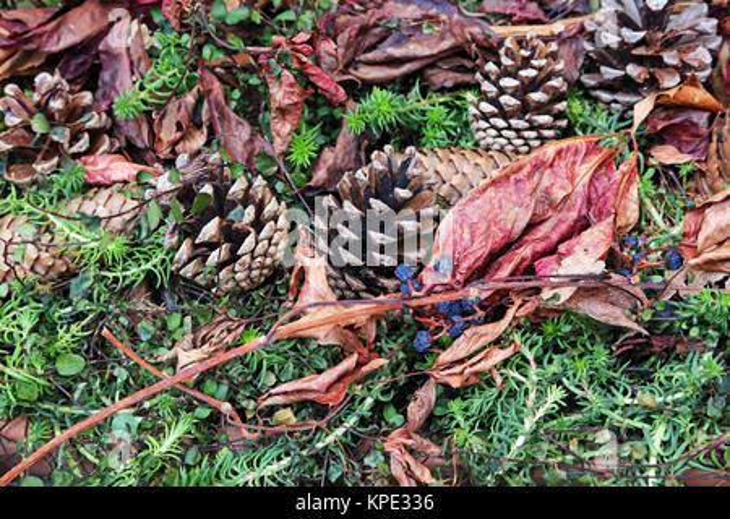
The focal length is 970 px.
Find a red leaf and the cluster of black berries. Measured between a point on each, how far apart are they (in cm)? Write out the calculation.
Red leaf: at (284, 106), depth ≈ 42.4 cm
Cluster of black berries: at (639, 255), depth ≈ 39.6 cm
Gap in the image plane ≈ 16.2 cm
Depth gap = 42.4 - 39.6 = 2.8 cm
Straight-line distance = √(gap in the image plane² + depth gap²) = √(16.2² + 2.8²) = 16.4 cm
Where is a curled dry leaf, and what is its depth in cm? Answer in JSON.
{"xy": [531, 211], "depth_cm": 39.6}
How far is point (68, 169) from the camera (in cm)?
42.3
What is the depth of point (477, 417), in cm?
38.5
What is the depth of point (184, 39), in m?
0.429
